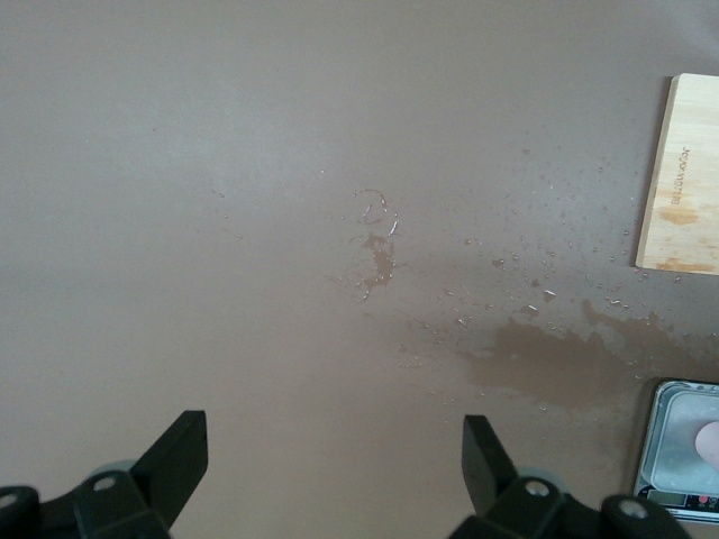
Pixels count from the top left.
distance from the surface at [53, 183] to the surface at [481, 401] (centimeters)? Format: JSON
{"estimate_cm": 63.6}
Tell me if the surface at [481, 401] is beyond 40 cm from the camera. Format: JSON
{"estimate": true}
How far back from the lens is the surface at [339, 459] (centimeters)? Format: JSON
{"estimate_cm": 61.5}
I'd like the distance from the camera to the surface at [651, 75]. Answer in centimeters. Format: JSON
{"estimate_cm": 53.6}
